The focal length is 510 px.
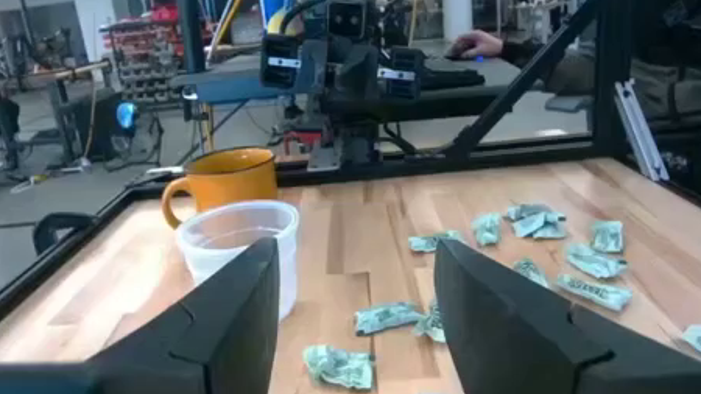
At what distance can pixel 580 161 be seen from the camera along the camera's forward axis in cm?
54.8

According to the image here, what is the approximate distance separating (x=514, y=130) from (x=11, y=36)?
384.1 centimetres

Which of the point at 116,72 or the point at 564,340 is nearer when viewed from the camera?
the point at 564,340

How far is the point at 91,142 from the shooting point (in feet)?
10.848

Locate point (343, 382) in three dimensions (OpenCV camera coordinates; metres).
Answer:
(-0.005, 0.108, 0.299)

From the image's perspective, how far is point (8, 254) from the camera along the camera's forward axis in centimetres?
225.0

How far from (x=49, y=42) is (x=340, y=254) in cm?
382.2

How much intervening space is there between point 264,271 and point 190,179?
380 mm

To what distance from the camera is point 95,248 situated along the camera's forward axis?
47.3cm

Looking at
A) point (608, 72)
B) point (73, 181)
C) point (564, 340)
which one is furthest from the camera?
point (73, 181)

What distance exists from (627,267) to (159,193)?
48.1 centimetres

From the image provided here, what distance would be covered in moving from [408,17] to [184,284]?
0.373 m

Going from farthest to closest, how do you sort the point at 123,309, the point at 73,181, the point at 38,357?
the point at 73,181 > the point at 123,309 > the point at 38,357

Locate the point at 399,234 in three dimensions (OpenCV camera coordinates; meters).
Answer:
(0.041, 0.032, 0.446)

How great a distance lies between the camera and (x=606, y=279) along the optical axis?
0.365 m

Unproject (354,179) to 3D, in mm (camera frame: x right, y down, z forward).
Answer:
(3, -20, 575)

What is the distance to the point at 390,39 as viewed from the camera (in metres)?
0.563

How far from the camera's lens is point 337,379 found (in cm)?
30.0

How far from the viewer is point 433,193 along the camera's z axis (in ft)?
1.665

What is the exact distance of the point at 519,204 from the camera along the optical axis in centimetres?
46.9

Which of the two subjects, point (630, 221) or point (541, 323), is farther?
point (630, 221)

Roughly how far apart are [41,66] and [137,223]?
3.633 m

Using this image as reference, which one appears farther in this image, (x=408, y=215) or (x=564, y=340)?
(x=408, y=215)
